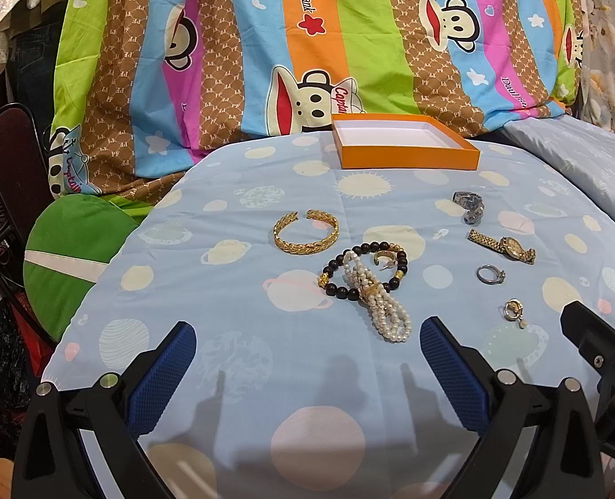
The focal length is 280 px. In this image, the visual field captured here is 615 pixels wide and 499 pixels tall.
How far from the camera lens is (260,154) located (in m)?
0.42

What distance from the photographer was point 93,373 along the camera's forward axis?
0.14 m

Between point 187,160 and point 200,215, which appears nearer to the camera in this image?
point 200,215

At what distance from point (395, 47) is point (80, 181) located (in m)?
0.76

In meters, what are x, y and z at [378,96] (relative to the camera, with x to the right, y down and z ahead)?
(0.159, -0.342, 0.532)

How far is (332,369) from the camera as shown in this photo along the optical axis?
147 mm

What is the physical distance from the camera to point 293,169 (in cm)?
36.1

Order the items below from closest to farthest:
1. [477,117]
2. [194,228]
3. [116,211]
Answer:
[194,228] < [116,211] < [477,117]

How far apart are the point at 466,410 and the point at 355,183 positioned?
0.28 meters

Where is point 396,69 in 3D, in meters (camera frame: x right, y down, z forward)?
(0.203, -0.406, 0.501)

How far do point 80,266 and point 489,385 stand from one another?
0.53 m

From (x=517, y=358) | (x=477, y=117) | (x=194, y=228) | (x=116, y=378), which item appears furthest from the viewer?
(x=477, y=117)

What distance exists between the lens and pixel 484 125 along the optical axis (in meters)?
0.48

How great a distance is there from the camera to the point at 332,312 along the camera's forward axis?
0.590 feet

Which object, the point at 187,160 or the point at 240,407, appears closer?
the point at 240,407

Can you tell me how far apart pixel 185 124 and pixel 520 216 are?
2.214ft

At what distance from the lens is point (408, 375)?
0.14 meters

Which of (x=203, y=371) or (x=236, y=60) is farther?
(x=236, y=60)

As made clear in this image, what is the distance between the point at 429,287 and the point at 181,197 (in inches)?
12.16

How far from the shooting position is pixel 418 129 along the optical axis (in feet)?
1.58

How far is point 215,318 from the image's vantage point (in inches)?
7.16

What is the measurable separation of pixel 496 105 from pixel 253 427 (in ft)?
2.41

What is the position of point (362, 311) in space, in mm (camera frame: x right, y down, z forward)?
(37, 42, 177)
